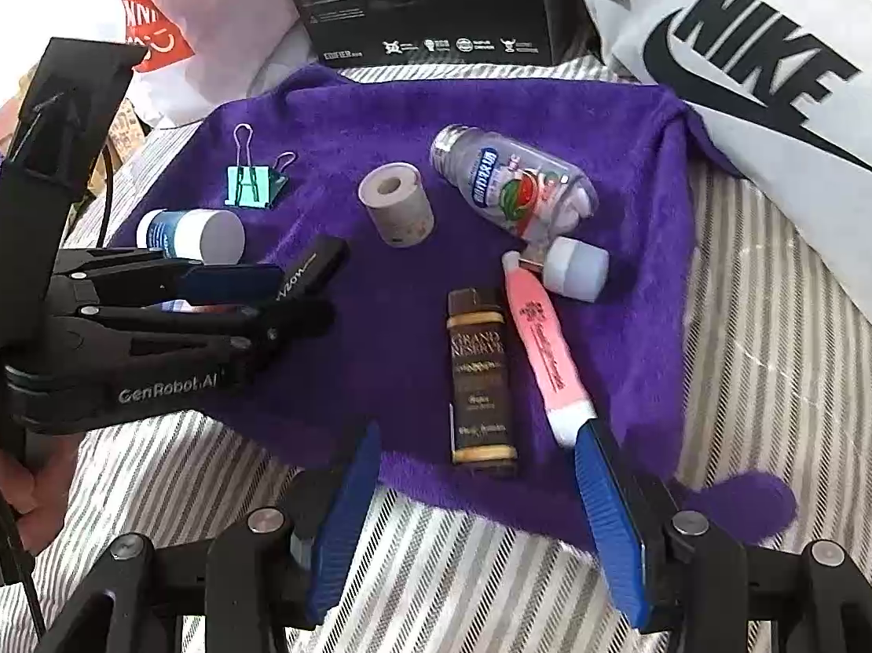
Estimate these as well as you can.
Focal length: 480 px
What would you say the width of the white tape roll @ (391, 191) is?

Around 2.8 cm across.

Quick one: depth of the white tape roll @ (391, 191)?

Estimated at 22.1 cm.

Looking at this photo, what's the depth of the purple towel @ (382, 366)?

Maybe 20.0 cm.

